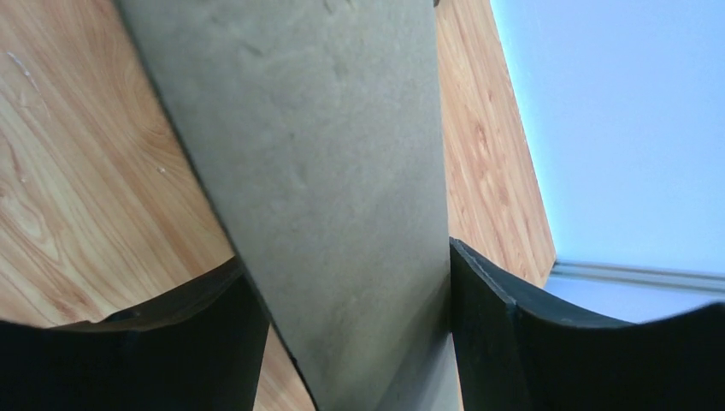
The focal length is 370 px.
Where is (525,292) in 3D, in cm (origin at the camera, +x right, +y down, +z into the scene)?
(4.0, 2.2, 8.9)

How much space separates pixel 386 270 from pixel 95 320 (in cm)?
20.2

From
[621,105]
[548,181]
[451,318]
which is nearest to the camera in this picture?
[451,318]

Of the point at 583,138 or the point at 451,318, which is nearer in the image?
the point at 451,318

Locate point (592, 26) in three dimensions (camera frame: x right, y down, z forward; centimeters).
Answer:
(34.6, -26.3, 53.9)

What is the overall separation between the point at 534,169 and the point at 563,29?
24.4 cm

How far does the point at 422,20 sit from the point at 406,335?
0.09 meters

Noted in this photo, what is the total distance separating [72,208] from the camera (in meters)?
0.20

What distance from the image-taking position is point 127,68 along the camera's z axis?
223 mm

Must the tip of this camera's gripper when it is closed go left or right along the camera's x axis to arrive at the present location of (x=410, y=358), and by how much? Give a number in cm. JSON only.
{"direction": "right", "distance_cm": 2.2}

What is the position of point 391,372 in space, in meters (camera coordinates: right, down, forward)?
(0.009, 0.048, 0.105)

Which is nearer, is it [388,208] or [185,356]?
[185,356]

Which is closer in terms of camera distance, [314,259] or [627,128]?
[314,259]

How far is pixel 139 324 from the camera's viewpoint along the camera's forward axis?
64mm

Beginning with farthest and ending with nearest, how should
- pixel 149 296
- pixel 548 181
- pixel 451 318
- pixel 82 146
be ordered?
pixel 548 181 > pixel 149 296 > pixel 82 146 > pixel 451 318

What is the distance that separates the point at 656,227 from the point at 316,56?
2.616 feet

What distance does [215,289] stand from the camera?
91mm

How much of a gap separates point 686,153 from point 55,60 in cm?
76.5

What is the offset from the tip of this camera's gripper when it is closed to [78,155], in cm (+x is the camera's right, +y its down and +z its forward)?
(-15.3, -4.5, 5.6)

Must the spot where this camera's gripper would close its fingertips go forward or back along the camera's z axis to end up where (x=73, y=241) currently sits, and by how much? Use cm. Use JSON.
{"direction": "forward", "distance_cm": 5.4}

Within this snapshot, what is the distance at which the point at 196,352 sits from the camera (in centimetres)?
7.5

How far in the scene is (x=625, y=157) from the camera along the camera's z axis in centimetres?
61.3

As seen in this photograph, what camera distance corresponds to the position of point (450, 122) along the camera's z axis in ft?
1.59

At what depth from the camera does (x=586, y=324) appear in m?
0.06

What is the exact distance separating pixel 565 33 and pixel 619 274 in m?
0.48

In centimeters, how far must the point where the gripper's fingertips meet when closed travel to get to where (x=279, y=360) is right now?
19.2

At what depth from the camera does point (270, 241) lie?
67mm
